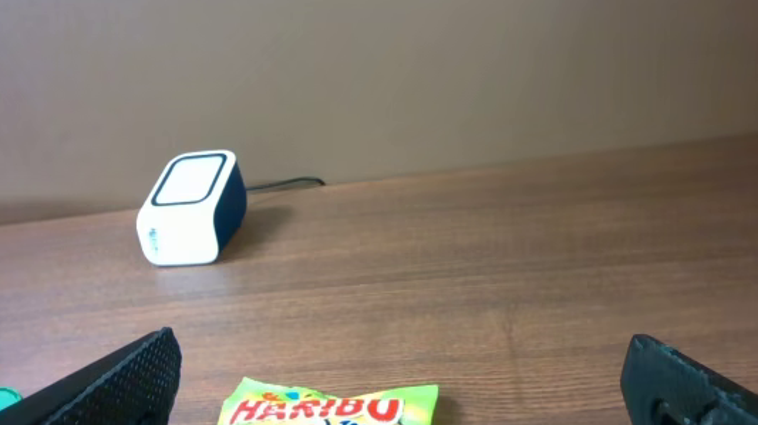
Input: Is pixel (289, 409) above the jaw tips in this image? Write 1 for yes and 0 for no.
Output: 0
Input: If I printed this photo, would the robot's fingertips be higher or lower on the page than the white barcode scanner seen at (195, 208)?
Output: lower
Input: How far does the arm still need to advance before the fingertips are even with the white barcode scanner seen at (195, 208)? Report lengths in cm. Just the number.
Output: 35.5
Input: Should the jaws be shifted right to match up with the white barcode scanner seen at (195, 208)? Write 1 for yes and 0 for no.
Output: 0
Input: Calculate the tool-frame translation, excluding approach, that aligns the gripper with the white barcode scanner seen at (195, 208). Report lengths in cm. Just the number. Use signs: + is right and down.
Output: (-21.8, 15.0)
